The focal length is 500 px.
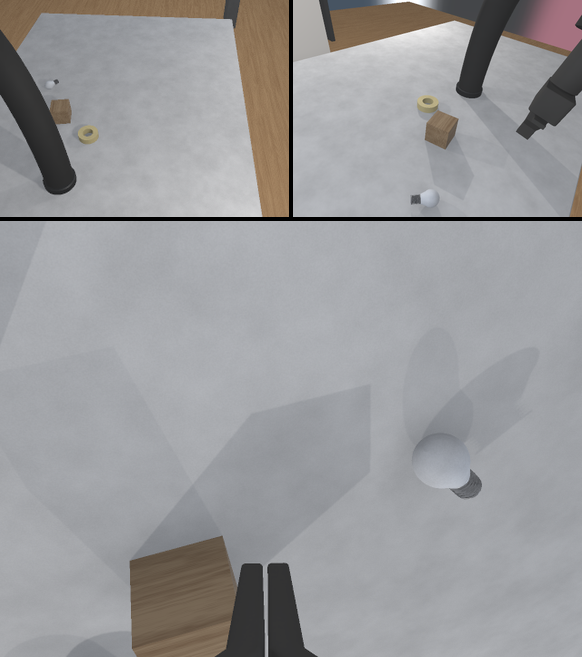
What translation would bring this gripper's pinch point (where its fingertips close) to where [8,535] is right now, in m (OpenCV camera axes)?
(-0.144, 0.013, 0.143)

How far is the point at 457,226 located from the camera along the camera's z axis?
0.22 meters

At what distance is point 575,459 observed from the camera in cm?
34.9

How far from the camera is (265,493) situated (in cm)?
29.0

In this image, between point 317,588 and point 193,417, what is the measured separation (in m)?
0.18

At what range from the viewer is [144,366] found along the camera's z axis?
0.725ft

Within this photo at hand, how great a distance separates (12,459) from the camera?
0.759 feet

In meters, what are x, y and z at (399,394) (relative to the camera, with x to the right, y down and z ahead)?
(0.058, -0.024, 0.272)

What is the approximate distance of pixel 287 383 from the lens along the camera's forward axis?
247 millimetres

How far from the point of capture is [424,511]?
340mm

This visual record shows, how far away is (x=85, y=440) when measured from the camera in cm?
23.6

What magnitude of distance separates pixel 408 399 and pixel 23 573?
23.6cm

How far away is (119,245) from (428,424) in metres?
0.19

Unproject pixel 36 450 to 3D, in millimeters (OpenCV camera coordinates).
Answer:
(-120, 6, 232)

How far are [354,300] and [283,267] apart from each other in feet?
0.12

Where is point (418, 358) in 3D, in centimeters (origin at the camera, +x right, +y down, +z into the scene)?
(6.5, -4.1, 26.0)

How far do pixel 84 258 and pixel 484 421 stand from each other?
23.1 cm

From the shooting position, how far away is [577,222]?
9.32 inches

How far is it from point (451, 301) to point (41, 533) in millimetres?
241
